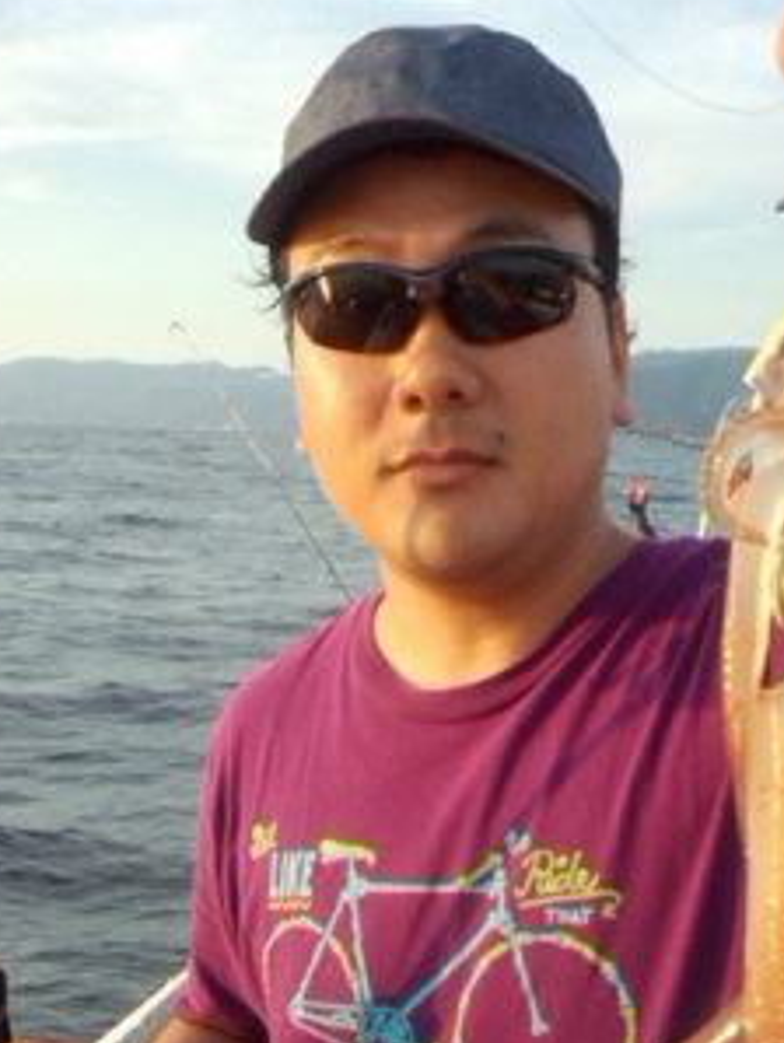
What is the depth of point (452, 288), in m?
0.752
